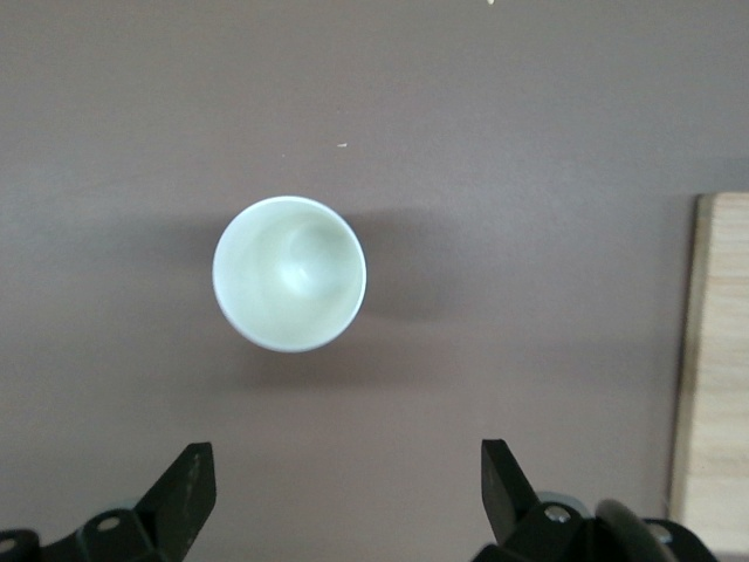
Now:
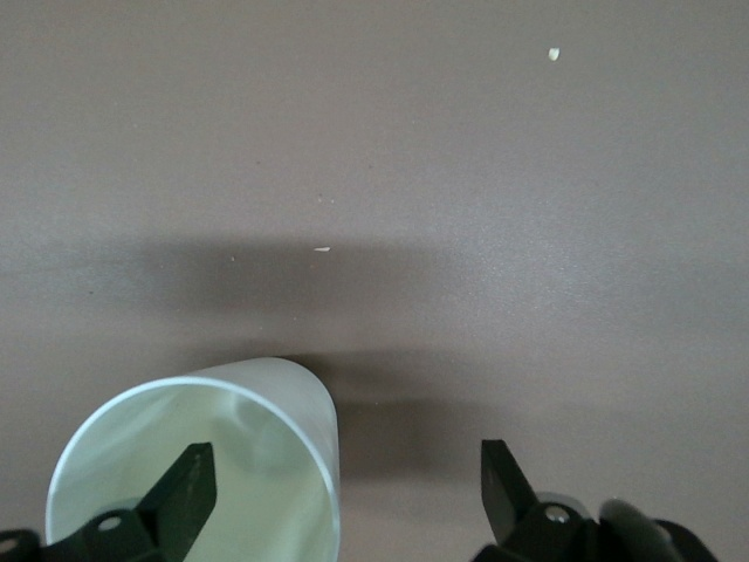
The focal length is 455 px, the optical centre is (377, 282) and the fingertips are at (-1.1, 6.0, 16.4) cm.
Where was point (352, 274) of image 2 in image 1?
[363, 161]
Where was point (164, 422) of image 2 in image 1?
[248, 255]
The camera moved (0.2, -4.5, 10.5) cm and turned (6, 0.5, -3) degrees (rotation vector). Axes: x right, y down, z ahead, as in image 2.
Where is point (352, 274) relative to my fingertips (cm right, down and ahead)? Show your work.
In image 1: (363, 161)
Lens distortion: small
With the camera's turn undone = (363, 161) rotated by (-6, -0.5, 3) degrees = (364, 210)
Parallax in y = 210 - 274 = -64 px
Pixels from centre = 210 - 282 = -72 px
Depth = (focal length * move down - pixels from centre * move ahead) / parallax = (455 * (-4.5) - (-72) * 10.5) / (-64) = (-2047.5 - (-756)) / (-64) = -1291.5 / (-64) = 20.2 cm
Right of the camera = (x - centre x) * depth / focal length = (352 - 377) * 20.2 / 455 = -1.1 cm
Down from the camera = (y - centre y) * depth / focal length = (274 - 282) * 20.2 / 455 = -0.4 cm
Offset = (right, down, depth) - fingertips = (-1.1, -0.4, 20.2) - (-1.1, 6.0, 16.4) = (0.0, -6.4, 3.8) cm
Between the fingers? no
